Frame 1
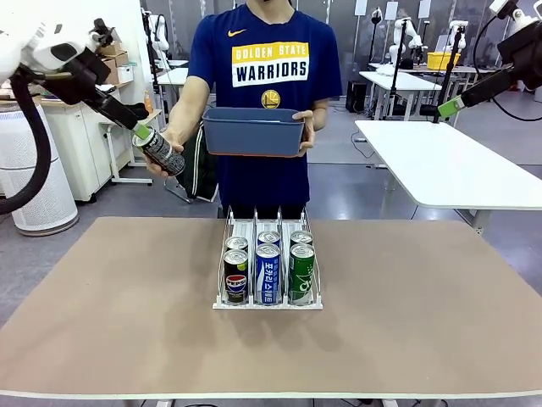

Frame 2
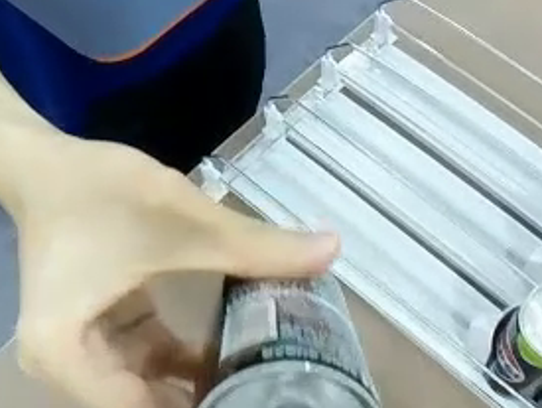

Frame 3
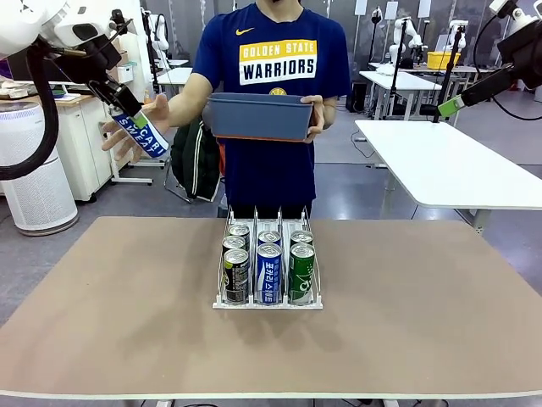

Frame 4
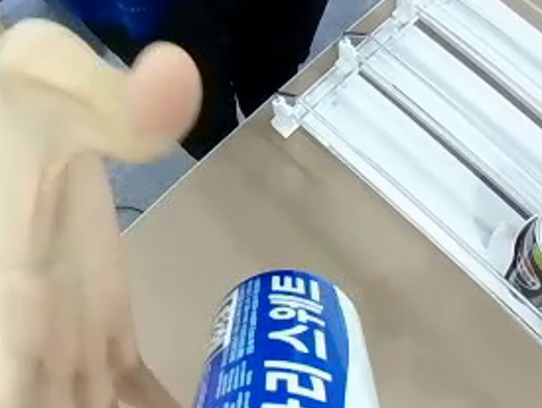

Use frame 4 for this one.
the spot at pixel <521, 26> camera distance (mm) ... 600
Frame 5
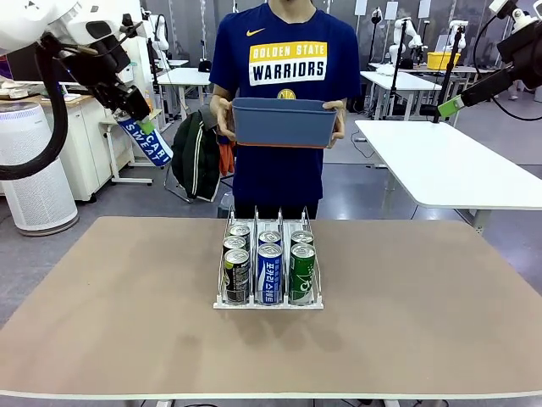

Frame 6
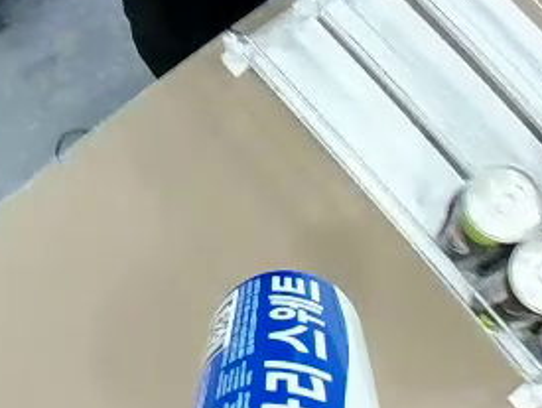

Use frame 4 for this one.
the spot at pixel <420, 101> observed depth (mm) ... 589
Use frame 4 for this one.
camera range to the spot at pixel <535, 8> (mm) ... 609
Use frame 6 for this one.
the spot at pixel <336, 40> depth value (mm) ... 584
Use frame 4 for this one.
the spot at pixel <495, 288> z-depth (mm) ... 528
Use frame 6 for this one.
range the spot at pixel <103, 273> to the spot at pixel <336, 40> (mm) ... 270
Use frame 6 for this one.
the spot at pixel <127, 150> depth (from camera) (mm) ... 578
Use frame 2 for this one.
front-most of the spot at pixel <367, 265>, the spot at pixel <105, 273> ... spot at pixel <105, 273>
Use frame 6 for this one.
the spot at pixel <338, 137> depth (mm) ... 564
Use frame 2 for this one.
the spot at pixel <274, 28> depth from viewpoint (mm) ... 1887
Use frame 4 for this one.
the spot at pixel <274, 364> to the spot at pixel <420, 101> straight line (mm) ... 471
